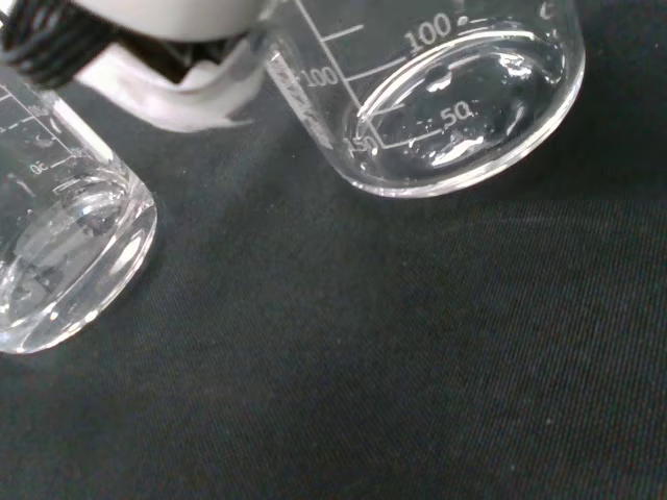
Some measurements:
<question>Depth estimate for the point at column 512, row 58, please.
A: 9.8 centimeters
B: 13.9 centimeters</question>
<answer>B</answer>
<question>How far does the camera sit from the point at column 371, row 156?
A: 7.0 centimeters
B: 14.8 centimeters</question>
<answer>B</answer>
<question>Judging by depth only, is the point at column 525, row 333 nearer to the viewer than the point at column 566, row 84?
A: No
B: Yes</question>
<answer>B</answer>
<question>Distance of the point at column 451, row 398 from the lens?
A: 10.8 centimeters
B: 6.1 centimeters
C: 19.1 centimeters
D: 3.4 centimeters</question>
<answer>A</answer>
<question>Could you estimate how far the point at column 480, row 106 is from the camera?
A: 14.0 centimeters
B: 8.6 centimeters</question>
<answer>A</answer>
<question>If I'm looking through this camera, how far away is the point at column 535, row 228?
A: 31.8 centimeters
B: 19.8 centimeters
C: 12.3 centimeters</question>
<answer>C</answer>
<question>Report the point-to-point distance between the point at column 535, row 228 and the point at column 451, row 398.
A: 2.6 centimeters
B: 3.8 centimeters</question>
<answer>B</answer>
